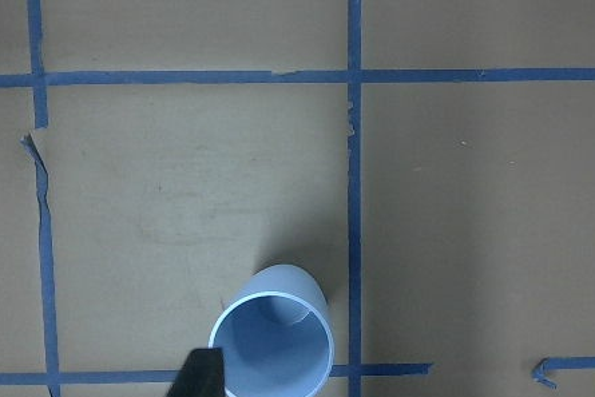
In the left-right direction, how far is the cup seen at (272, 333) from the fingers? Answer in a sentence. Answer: Compared with the fingertips, the cup seen at (272, 333) sits off to the side by 0.084m to the left.
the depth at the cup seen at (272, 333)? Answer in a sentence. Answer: The range from the camera to the cup seen at (272, 333) is 0.483m.
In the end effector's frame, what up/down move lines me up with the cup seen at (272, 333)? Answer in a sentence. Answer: The TCP, moving up or down in the tool frame to center on the cup seen at (272, 333), needs to go 0.128m down.
